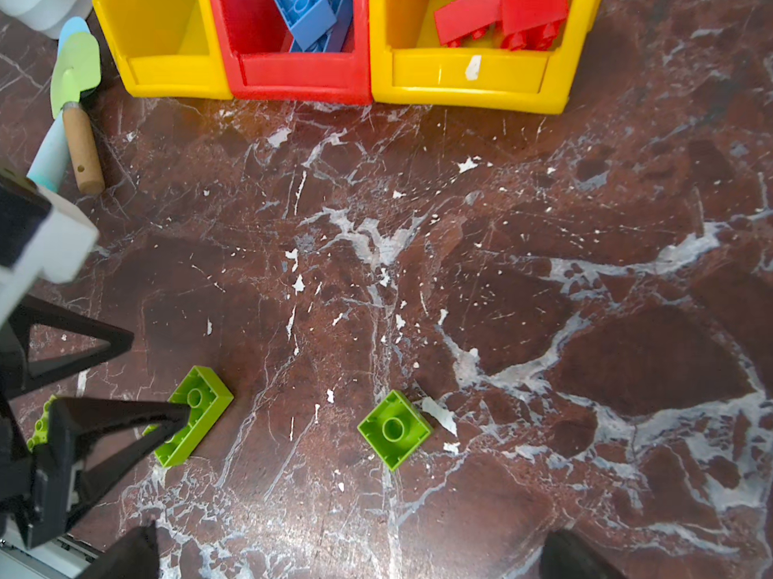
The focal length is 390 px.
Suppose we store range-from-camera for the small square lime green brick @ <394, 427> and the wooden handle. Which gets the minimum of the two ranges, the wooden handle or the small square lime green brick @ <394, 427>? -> The small square lime green brick
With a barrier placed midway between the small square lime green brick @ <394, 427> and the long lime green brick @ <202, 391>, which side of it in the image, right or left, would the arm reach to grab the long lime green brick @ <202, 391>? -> Left
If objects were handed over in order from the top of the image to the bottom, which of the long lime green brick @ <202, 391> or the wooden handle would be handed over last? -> The long lime green brick
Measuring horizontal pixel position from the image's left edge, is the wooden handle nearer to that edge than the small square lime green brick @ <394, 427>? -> Yes
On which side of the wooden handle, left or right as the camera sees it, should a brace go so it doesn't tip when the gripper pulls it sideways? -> Right
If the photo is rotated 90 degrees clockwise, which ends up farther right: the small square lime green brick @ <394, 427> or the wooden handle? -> The wooden handle
